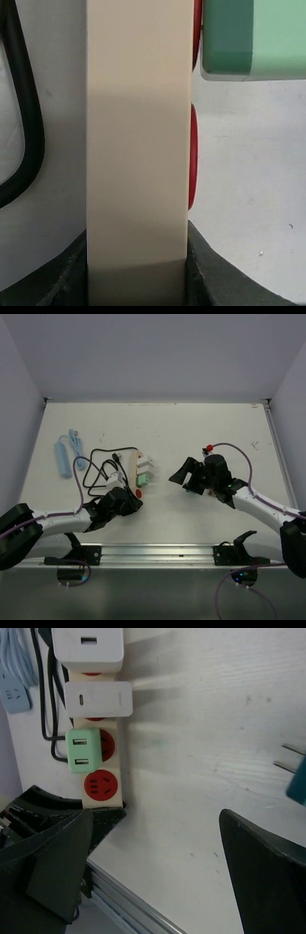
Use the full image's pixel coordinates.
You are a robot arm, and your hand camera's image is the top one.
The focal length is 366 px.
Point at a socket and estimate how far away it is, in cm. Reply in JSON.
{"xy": [137, 107], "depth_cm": 9.3}
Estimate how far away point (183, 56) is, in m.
0.091
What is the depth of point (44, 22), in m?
0.126
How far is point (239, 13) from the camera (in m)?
0.091
